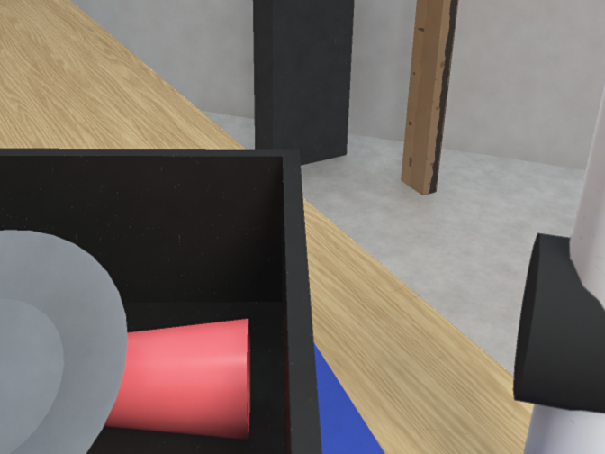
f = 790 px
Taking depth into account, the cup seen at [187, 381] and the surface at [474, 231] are 79.6 inches apart.
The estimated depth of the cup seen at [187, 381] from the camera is 16.6 inches.
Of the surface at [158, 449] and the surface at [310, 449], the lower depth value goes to the surface at [310, 449].
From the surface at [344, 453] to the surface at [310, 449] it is 6.6 inches.
